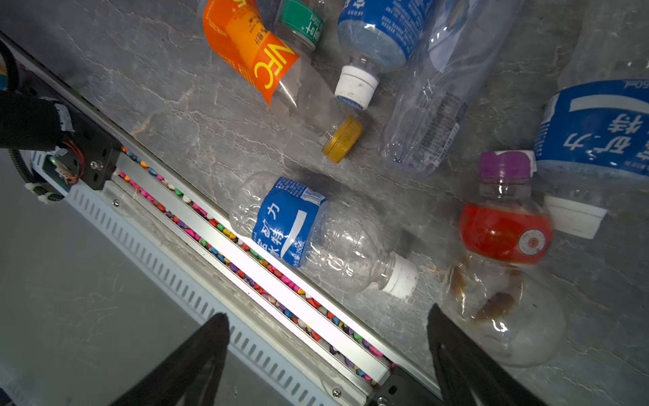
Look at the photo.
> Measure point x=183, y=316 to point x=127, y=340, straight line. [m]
Straight line: 0.105 m.
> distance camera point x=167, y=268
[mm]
It's 294 mm away.
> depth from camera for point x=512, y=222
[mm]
Somewhere near 153 mm.
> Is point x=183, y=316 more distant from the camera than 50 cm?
Nope.
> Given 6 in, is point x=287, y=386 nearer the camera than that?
Nope.
